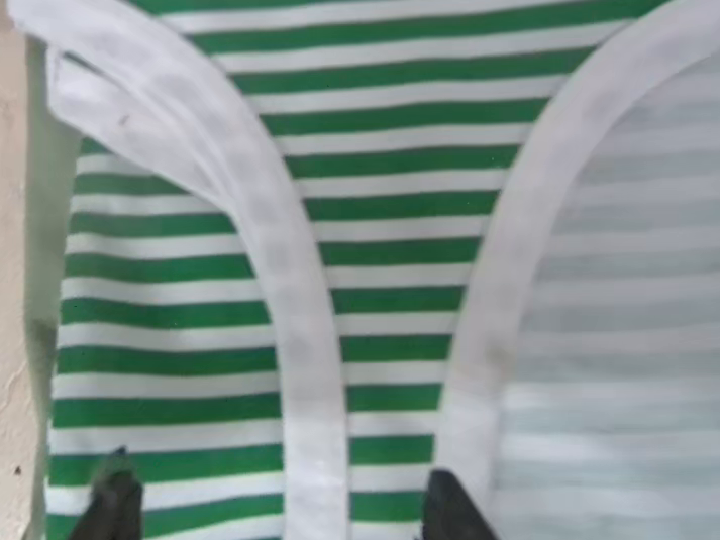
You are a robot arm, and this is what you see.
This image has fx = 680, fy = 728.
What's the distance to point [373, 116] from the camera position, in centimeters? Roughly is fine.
15 centimeters
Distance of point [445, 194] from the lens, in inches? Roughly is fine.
6 inches
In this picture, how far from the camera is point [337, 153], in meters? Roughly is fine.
0.15 meters
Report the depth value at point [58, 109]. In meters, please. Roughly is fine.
0.15 meters
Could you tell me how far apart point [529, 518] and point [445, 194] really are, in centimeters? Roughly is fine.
6 centimeters
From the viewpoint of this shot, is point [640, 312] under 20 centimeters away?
yes
